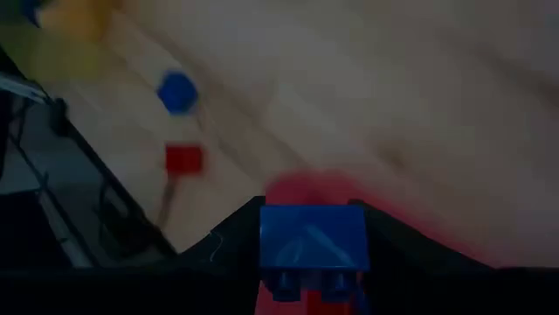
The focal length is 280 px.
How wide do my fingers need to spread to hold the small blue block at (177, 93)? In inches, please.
1.5 inches

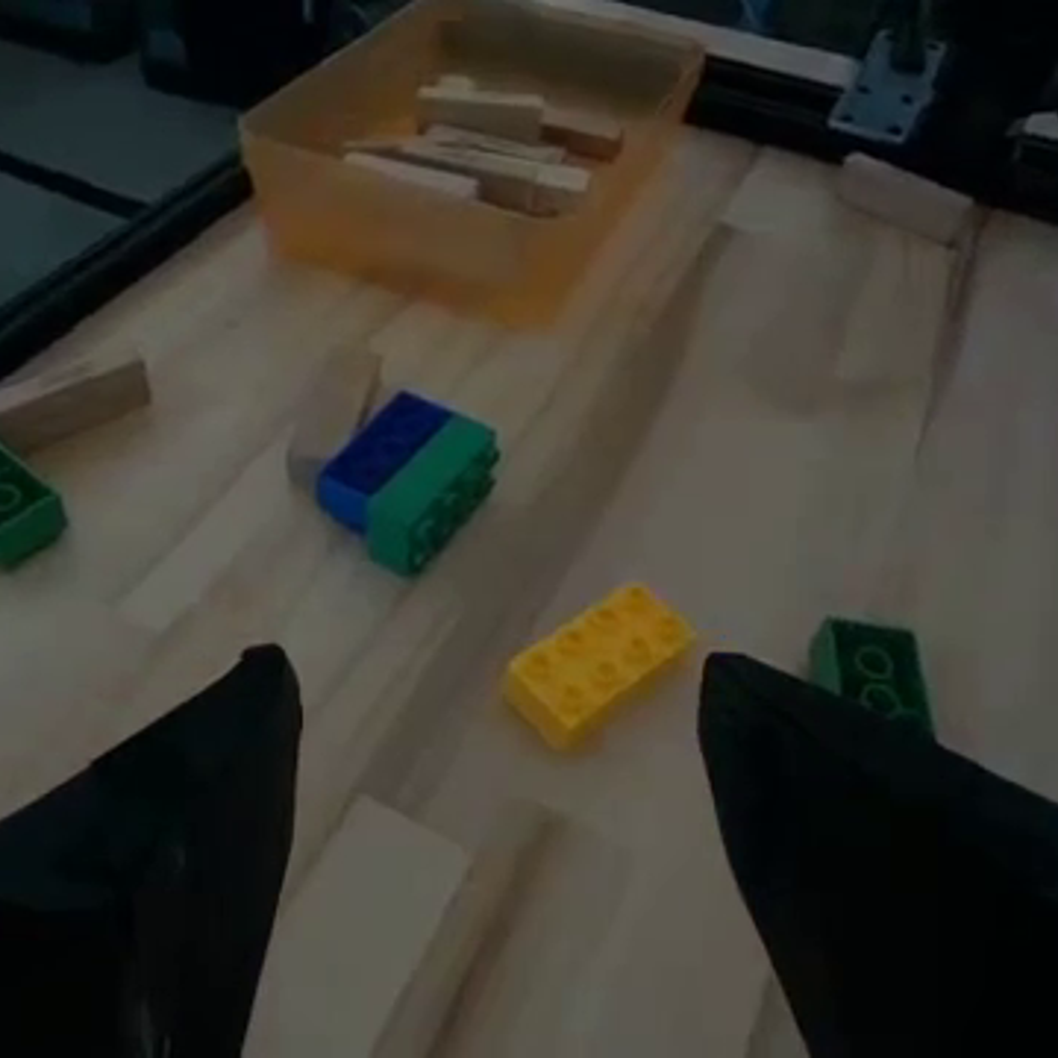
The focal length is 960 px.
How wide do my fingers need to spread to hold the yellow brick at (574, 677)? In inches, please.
1.3 inches

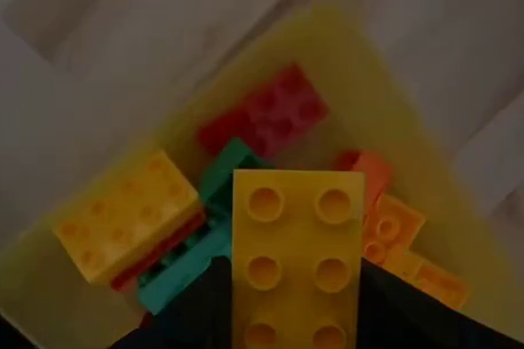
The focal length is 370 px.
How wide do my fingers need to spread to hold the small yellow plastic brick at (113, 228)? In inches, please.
1.4 inches

